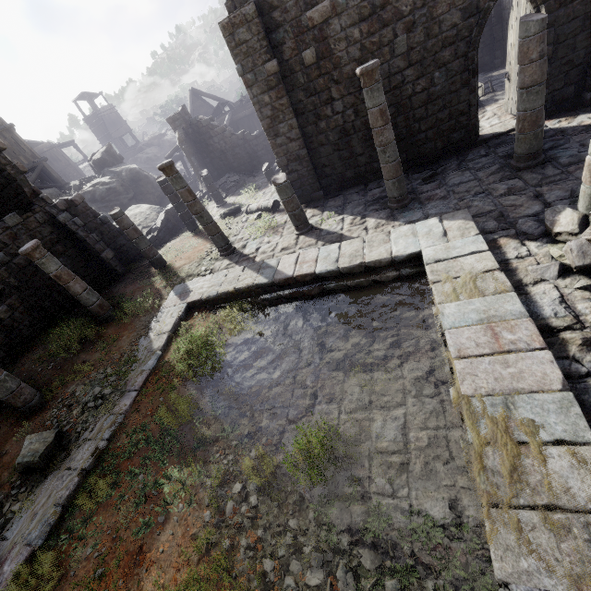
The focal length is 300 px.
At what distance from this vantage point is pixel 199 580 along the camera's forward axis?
14.1 ft

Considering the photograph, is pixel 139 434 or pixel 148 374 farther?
pixel 148 374

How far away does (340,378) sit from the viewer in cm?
601

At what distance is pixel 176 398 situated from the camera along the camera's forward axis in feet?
23.8

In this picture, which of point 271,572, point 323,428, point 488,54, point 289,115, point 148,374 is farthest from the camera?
point 488,54

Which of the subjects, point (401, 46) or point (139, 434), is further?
point (401, 46)

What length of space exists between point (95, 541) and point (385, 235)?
8953mm

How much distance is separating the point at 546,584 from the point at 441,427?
1.93 metres

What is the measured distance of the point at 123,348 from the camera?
9445 mm

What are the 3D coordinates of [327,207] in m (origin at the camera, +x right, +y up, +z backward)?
(1.28, 3.54, -11.85)

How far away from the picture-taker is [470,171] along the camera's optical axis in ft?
30.7

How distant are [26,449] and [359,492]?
747 centimetres

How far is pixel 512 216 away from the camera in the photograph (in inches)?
276

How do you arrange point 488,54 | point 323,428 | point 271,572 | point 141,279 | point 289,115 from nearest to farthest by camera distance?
point 271,572, point 323,428, point 289,115, point 141,279, point 488,54

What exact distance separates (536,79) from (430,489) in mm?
9045

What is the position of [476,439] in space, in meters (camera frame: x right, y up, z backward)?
(2.31, -1.83, -3.76)

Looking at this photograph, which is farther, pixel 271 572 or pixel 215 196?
pixel 215 196

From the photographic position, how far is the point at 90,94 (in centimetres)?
4206

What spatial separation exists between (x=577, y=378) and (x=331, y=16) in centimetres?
1119

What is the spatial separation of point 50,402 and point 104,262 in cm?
692

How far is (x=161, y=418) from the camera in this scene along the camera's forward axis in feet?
22.9

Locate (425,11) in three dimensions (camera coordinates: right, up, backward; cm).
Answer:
(379, 830, -863)

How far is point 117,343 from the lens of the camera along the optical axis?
971 cm
